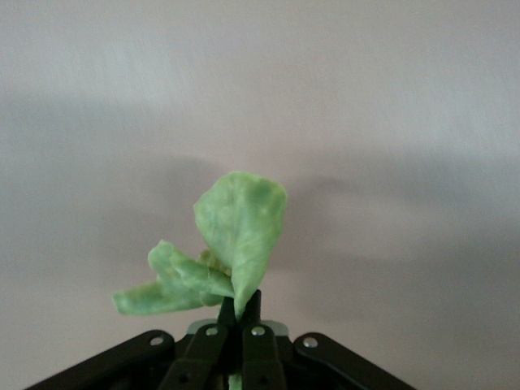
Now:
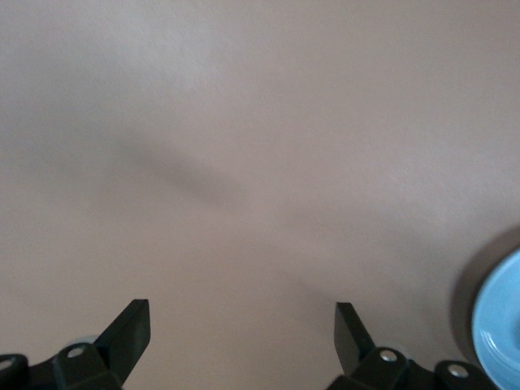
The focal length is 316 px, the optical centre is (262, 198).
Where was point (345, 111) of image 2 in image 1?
[384, 61]
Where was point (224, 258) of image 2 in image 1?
[286, 312]
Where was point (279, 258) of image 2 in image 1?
[357, 289]
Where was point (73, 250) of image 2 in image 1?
hidden
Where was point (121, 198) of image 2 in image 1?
[129, 283]
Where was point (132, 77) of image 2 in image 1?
[81, 125]
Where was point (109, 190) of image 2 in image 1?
[110, 278]
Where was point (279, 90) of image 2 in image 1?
[282, 67]
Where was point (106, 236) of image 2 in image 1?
[128, 334]
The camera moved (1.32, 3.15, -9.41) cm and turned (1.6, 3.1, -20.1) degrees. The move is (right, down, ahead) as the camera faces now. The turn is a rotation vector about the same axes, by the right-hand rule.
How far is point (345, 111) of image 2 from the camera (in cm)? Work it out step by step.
Same point in image 1: (384, 61)
Lens distortion: small
Corrected for the turn = (384, 61) rotated by (-1.6, -3.1, 20.1) degrees = (401, 120)
Parallax in x = 401 - 345 = 56 px
Pixels from centre = 401 - 262 = 139 px
Depth = (focal length · move right - pixels from centre · move ahead) / parallax = (316 · 1.32 - 139 · (-9.41)) / 56 = (417.12 - (-1307.99)) / 56 = 1725.11 / 56 = 30.8 cm
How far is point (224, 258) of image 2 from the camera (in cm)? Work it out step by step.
Same point in image 1: (286, 312)
Lens distortion: small
Corrected for the turn = (286, 312) rotated by (-1.6, -3.1, 20.1) degrees = (227, 320)
Parallax in y = 320 - 258 = 62 px
Pixels from centre = 320 - 198 = 122 px
Depth = (focal length · move down - pixels from centre · move ahead) / parallax = (316 · 3.15 - 122 · (-9.41)) / 62 = (995.4 - (-1148.02)) / 62 = 2143.42 / 62 = 34.6 cm
